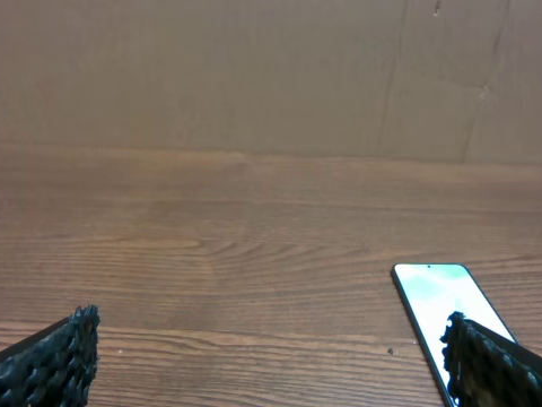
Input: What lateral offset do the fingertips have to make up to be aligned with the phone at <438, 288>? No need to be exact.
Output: 0.15 m right
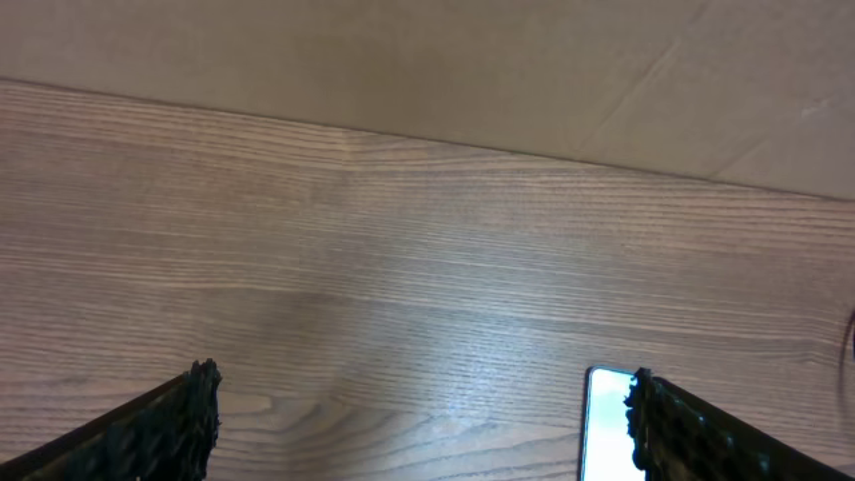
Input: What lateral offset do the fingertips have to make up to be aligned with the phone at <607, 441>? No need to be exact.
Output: 0.15 m right
